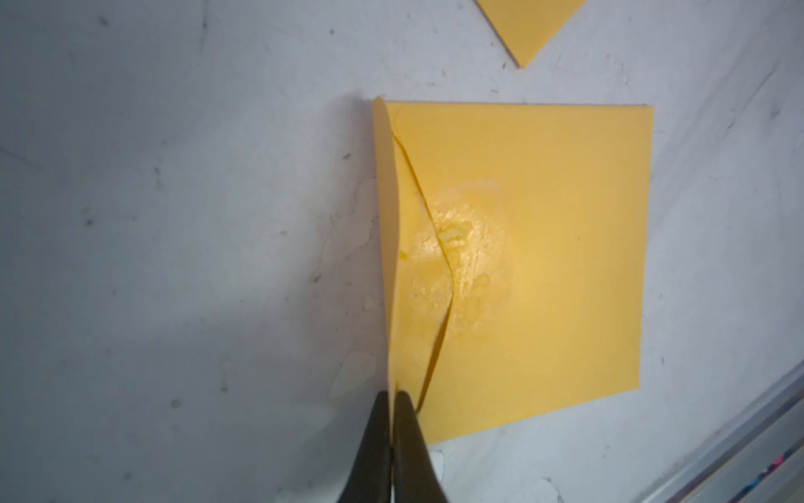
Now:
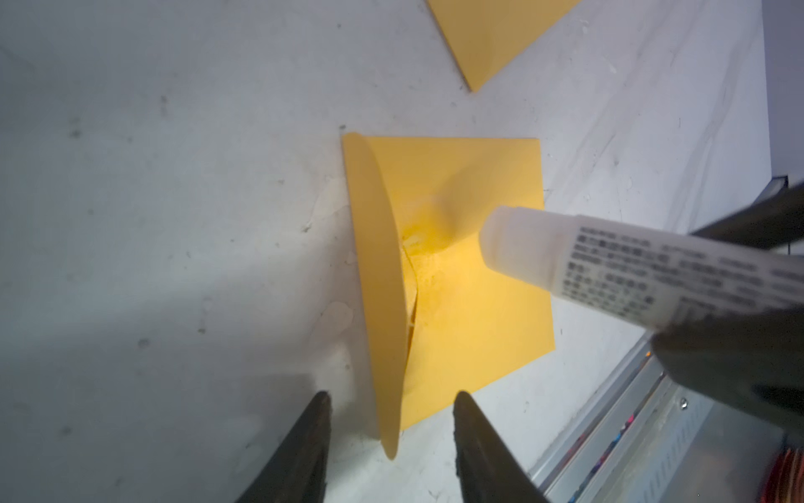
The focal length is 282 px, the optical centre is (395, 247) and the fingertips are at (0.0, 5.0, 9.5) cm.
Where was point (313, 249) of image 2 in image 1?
[326, 299]
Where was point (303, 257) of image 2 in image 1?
[315, 308]
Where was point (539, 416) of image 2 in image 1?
[626, 462]
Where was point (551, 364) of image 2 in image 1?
[646, 402]
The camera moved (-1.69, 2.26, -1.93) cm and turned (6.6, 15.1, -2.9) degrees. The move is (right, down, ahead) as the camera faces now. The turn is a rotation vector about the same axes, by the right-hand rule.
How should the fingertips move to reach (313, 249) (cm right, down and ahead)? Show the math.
In image 1: (326, 299)
Lens distortion: small
With the camera's turn undone = (326, 299) rotated by (-6.6, -15.1, 2.9) degrees = (232, 335)
Disparity in y = 335 - 249 = 86 px
Pixels from centre = 335 - 247 = 88 px
Depth = (focal length * move down - pixels from centre * move ahead) / disparity = (282 * 2.26 - 88 * (-1.93)) / 86 = (637.32 - (-169.84)) / 86 = 807.16 / 86 = 9.4 cm
Right of the camera = (x - centre x) * depth / focal length = (313 - 395) * 9.4 / 282 = -2.7 cm
Down from the camera = (y - centre y) * depth / focal length = (249 - 247) * 9.4 / 282 = 0.1 cm
From the fingertips = (right, down, depth) - fingertips = (-2.7, 0.1, 9.4) - (0.0, 5.0, 9.5) = (-2.7, -4.9, -0.1) cm
Between the fingers? no
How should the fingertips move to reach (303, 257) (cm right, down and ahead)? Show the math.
In image 1: (315, 308)
Lens distortion: small
With the camera's turn undone = (315, 308) rotated by (-6.6, -15.1, 2.9) degrees = (217, 346)
Disparity in y = 346 - 257 = 89 px
Pixels from centre = 346 - 247 = 99 px
Depth = (focal length * move down - pixels from centre * move ahead) / disparity = (282 * 2.26 - 99 * (-1.93)) / 89 = (637.32 - (-191.07)) / 89 = 828.39 / 89 = 9.3 cm
Right of the camera = (x - centre x) * depth / focal length = (303 - 395) * 9.3 / 282 = -3.0 cm
Down from the camera = (y - centre y) * depth / focal length = (257 - 247) * 9.3 / 282 = 0.3 cm
From the fingertips = (right, down, depth) - fingertips = (-3.0, 0.3, 9.3) - (0.0, 5.0, 9.5) = (-3.0, -4.7, -0.2) cm
Between the fingers? no
